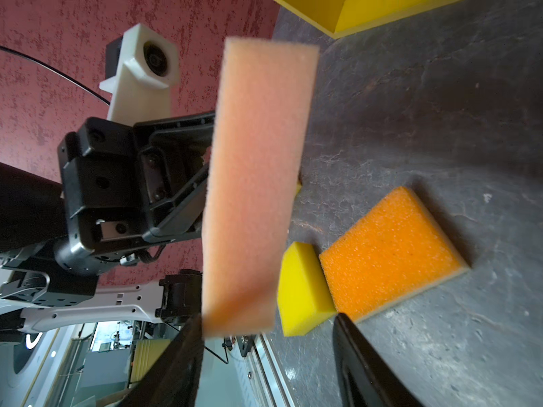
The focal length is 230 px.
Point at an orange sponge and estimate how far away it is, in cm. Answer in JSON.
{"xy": [394, 256], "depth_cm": 18.4}
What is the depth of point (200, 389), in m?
0.42
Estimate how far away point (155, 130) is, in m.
0.14
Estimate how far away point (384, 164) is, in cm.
22.9
